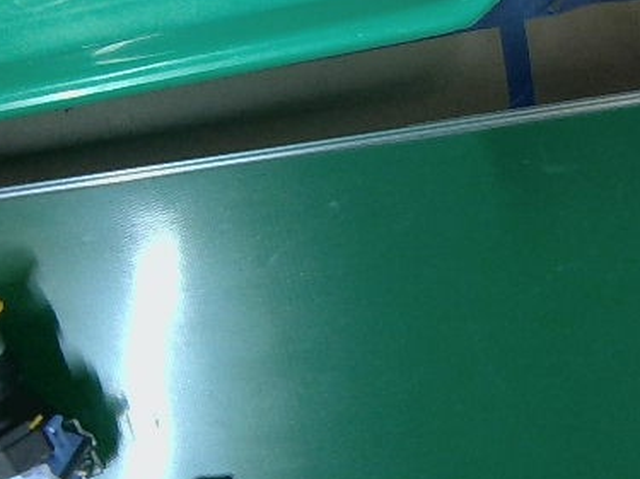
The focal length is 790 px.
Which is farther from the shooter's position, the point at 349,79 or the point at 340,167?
the point at 349,79

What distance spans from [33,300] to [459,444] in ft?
0.497

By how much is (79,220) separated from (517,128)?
14.5 centimetres

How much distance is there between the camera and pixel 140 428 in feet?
0.938

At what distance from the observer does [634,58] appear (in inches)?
11.66

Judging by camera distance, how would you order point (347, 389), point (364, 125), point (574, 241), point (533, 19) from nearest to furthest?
point (574, 241) → point (347, 389) → point (533, 19) → point (364, 125)

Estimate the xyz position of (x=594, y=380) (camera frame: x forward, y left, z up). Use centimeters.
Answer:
(26.0, -9.2, -4.8)

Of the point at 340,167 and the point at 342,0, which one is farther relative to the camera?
the point at 342,0

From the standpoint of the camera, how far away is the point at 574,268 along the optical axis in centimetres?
25.2

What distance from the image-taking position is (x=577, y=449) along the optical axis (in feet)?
0.875

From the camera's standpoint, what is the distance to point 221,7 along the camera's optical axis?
0.308m

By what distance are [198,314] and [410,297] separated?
71mm

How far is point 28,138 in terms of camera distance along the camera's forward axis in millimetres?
334

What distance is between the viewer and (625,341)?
0.255 m

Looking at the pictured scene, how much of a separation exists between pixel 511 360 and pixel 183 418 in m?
0.114

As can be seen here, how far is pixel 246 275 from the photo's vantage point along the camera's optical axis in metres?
0.267

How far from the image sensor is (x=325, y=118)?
1.043 feet

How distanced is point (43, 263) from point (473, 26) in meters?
0.177

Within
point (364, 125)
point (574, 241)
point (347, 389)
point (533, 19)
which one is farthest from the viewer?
point (364, 125)

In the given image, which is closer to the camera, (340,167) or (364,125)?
(340,167)

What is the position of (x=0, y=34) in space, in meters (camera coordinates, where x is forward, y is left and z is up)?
(0.322, 0.123, 0.080)

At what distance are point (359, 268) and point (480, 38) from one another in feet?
0.355

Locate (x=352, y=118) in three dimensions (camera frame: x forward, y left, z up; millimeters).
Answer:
(317, -13, 48)
